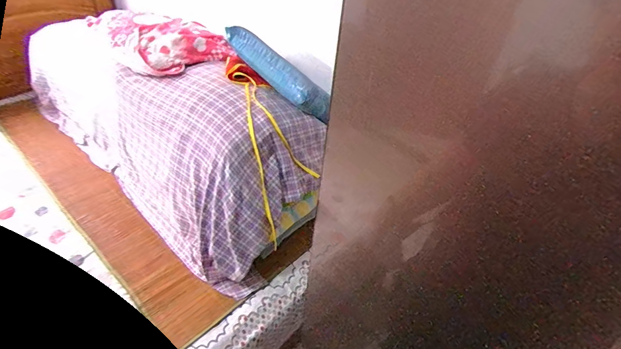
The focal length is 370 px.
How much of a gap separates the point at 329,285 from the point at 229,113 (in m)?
0.628

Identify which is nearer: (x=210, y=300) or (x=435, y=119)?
(x=210, y=300)

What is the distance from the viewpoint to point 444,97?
1384 millimetres

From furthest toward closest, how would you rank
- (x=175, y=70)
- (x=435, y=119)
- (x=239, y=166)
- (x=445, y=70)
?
1. (x=435, y=119)
2. (x=445, y=70)
3. (x=175, y=70)
4. (x=239, y=166)

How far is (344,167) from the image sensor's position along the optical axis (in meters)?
1.518

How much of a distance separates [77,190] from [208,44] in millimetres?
727

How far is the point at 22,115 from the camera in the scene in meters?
1.487

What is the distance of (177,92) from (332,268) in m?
0.747

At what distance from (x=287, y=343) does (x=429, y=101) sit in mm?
983

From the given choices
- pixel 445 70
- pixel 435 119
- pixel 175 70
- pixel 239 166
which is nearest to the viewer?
pixel 239 166

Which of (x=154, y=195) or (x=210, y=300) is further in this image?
(x=154, y=195)

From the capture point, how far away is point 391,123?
1.462 metres

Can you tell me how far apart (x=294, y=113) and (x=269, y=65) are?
170mm

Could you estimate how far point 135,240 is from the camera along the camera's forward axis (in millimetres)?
1247

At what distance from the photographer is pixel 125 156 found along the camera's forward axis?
127.3 cm

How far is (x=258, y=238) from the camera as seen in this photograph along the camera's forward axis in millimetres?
1075

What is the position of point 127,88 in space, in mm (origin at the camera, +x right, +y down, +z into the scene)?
(-577, -270, 1165)

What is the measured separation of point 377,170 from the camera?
4.936 feet

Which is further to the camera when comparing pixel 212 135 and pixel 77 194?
pixel 77 194

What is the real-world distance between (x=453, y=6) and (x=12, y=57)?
1628 mm

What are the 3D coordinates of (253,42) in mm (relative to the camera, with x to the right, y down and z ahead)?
(-176, -406, 1136)

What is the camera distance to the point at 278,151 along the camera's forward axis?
3.603ft

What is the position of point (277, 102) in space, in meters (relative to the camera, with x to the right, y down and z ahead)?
(-0.102, -0.221, 1.128)
